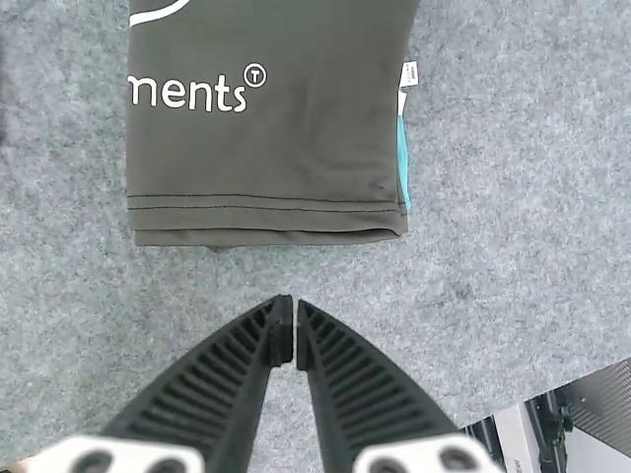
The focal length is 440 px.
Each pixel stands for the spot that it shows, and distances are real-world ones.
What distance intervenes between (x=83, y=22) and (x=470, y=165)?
0.838 feet

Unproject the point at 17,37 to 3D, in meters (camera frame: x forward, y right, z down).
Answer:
(0.239, -0.167, -0.108)

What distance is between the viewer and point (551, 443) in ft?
3.33

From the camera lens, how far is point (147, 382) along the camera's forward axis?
27.5 cm

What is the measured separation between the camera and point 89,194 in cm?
25.7

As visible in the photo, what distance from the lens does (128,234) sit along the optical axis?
0.866 feet

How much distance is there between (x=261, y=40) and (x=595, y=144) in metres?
0.26

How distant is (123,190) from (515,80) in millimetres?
271

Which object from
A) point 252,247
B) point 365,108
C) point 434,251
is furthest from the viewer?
point 434,251

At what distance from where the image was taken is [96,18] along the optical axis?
247mm

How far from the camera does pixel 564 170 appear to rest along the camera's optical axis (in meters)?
0.33

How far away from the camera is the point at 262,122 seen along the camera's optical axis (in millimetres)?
241

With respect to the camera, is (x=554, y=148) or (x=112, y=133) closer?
(x=112, y=133)

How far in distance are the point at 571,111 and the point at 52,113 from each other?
1.129 feet

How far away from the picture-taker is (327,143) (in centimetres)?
24.6

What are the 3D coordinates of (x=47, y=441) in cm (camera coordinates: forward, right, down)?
(26.4, -16.5, 12.2)

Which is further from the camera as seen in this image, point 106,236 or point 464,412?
point 464,412
